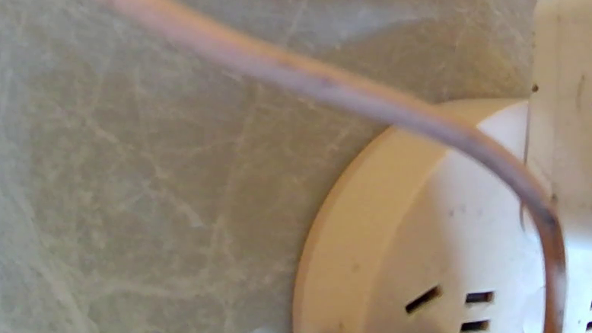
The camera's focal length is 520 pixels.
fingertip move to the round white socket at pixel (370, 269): Right by 1 cm, up by 2 cm and forward by 0 cm.
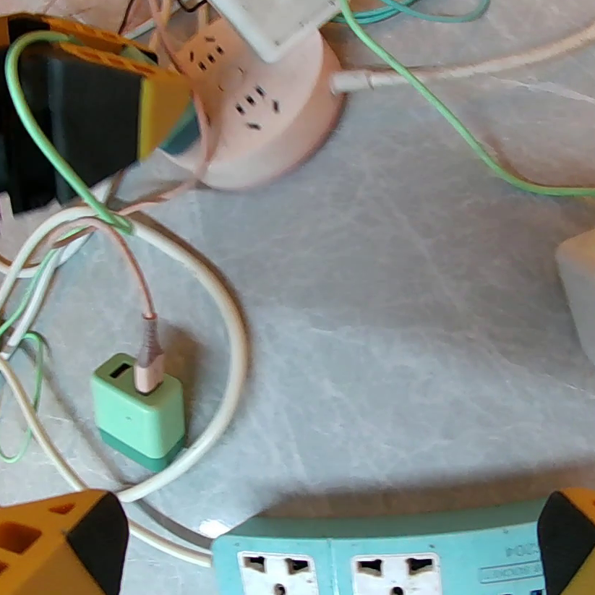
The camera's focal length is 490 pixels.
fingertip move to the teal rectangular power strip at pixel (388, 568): Right by 2 cm, down by 9 cm and forward by 3 cm.
